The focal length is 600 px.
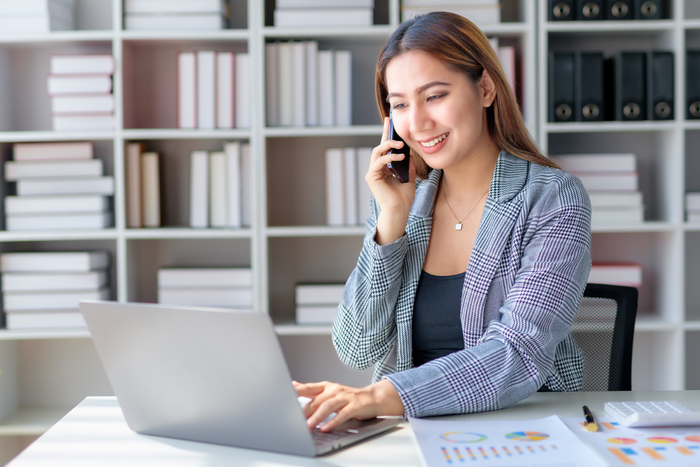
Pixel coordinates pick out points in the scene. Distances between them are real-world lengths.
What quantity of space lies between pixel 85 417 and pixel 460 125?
0.89m

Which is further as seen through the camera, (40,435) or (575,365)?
(40,435)

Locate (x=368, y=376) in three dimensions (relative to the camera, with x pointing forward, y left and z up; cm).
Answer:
(259, -8, -61)

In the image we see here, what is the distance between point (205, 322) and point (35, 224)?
1.84 m

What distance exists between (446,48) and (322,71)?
1.06m

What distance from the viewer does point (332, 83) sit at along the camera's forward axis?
2.23m

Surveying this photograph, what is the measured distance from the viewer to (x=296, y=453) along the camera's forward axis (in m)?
0.75

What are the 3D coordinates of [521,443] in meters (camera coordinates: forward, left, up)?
(0.76, -0.22, -0.27)

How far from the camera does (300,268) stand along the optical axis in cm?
252

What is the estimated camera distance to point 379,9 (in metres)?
2.40

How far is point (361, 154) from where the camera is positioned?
227cm

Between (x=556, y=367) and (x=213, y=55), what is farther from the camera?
(x=213, y=55)

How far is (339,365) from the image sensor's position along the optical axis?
256cm

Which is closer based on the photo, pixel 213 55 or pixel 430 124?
pixel 430 124

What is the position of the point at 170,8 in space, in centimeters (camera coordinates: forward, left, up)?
(219, 65, 82)

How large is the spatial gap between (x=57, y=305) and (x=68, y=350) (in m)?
0.40

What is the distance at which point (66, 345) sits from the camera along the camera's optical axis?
254 centimetres

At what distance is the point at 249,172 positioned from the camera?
226cm

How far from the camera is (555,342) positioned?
1028mm

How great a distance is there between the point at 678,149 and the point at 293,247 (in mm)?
1502

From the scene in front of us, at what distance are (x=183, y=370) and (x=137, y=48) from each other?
2.00m
